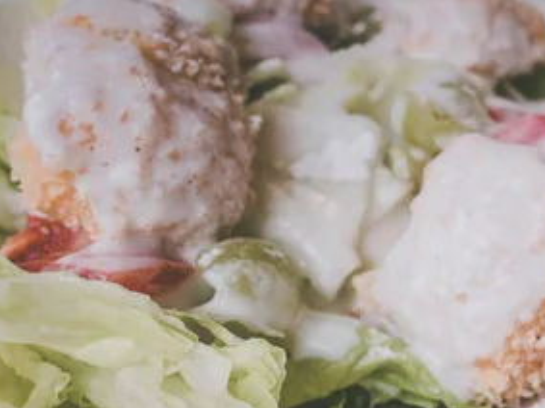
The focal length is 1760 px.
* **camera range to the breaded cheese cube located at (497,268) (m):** 0.33
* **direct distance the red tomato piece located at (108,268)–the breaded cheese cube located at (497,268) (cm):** 7
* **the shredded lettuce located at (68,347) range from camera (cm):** 30
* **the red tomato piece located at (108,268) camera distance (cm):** 33
